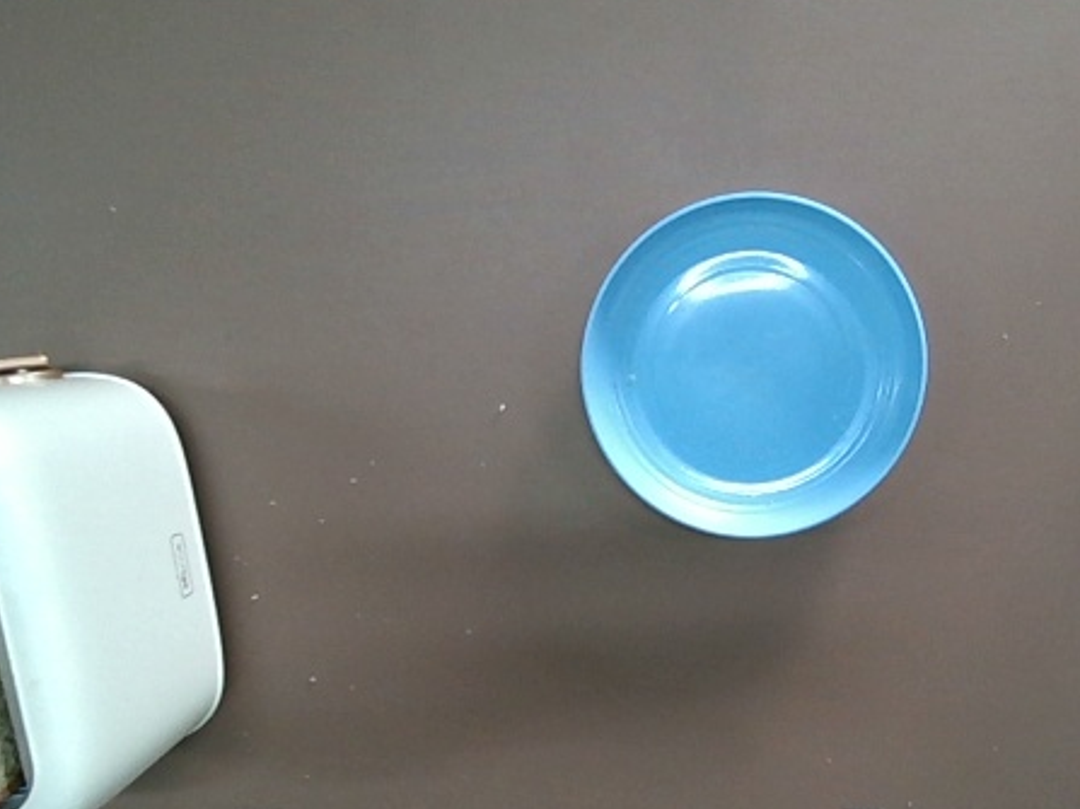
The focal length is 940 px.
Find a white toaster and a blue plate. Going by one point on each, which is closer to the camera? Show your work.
White toaster: at (88, 588), depth ≈ 45.4 cm
Blue plate: at (757, 363), depth ≈ 55.5 cm
Depths: 45.4 < 55.5
Answer: white toaster
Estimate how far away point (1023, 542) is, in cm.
57.7
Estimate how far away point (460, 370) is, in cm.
56.6
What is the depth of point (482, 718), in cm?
60.1
